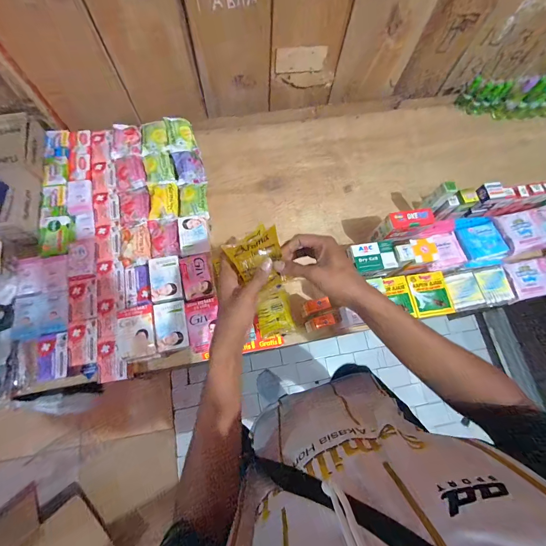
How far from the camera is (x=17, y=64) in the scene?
0.614 meters

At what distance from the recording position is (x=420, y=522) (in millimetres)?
212

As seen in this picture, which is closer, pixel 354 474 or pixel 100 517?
pixel 354 474

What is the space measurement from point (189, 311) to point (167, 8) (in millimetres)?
637

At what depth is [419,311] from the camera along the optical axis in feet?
1.970

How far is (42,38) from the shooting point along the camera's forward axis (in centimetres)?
58.8

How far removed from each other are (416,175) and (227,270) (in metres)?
0.676

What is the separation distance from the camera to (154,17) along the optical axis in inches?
23.61

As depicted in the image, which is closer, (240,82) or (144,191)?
(144,191)

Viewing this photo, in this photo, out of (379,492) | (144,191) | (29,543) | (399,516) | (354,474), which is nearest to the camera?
(399,516)

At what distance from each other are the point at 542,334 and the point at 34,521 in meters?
2.189

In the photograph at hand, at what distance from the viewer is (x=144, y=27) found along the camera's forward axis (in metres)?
0.613

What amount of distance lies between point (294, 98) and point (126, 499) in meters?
1.661

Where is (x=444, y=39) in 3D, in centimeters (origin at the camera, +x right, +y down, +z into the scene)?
(44.6, -60.8, 72.8)

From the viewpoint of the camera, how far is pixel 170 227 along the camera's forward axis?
0.626m

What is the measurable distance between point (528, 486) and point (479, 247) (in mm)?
546

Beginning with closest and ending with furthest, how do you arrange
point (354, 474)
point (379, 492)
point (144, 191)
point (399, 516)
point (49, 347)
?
point (399, 516) → point (379, 492) → point (354, 474) → point (49, 347) → point (144, 191)

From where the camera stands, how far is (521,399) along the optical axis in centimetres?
34.2

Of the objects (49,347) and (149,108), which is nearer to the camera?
(49,347)

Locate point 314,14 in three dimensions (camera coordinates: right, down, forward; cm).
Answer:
(9.2, -57.1, 61.8)

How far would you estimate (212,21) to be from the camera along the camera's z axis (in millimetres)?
618

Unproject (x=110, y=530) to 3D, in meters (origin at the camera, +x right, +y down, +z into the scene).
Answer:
(-0.625, 0.990, 1.073)

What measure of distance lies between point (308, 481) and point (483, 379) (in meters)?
0.251
